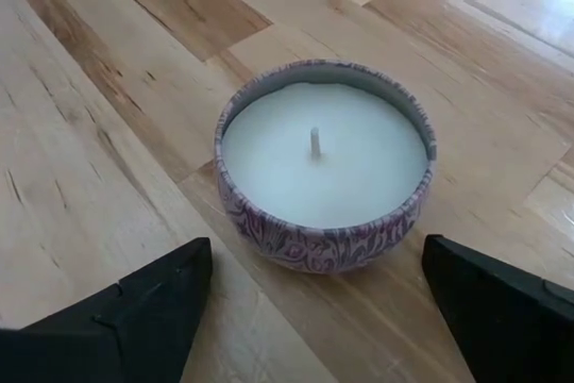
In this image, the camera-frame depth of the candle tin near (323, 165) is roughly 8.8 cm.
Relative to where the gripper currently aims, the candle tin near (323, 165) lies 0.2 cm left and 3.1 cm up.
